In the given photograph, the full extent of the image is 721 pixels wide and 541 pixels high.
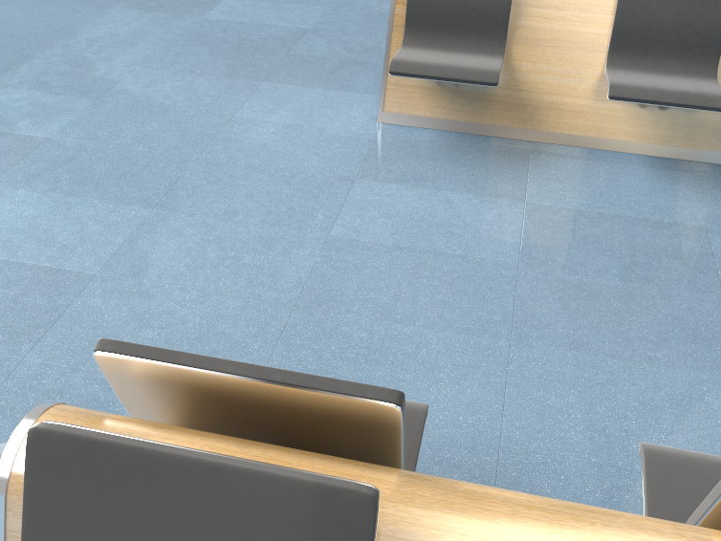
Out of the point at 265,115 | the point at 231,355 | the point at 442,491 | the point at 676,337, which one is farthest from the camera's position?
the point at 265,115

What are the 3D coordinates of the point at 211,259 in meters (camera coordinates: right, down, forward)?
(-0.55, -0.04, 3.15)

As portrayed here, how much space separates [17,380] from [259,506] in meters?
1.70

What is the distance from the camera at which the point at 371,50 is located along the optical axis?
16.9ft

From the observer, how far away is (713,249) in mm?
3348

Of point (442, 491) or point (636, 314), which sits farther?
point (636, 314)

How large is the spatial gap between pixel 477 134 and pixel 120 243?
1.86 m

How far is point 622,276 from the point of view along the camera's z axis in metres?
3.16

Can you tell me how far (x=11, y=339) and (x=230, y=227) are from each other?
3.16 ft

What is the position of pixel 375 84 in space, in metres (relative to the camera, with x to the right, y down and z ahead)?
(0.08, -1.03, 4.68)

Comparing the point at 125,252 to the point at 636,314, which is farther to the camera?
the point at 125,252

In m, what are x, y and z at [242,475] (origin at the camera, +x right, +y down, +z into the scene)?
(-0.15, 0.27, 1.11)

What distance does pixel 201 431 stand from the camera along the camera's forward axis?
4.40 feet

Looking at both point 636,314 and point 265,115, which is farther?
point 265,115

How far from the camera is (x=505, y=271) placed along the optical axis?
3.16 metres

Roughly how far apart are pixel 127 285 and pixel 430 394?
116cm

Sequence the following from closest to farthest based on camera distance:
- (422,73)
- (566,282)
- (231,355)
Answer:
(231,355), (566,282), (422,73)

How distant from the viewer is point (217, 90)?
452 cm

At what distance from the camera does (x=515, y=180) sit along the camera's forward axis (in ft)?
12.4

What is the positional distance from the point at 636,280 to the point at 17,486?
2442 mm

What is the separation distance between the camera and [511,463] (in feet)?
7.74

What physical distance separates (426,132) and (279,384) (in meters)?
3.06

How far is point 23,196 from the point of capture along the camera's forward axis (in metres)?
3.48
